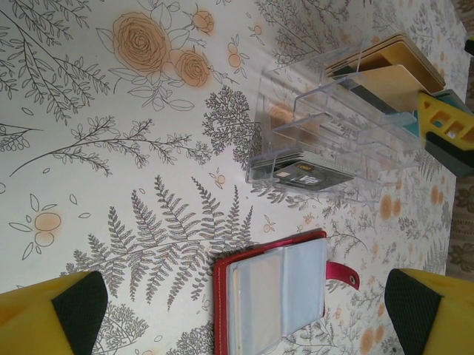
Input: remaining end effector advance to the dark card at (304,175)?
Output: Around 16.6cm forward.
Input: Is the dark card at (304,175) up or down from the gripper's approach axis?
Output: Move the gripper down.
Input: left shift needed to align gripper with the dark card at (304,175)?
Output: no
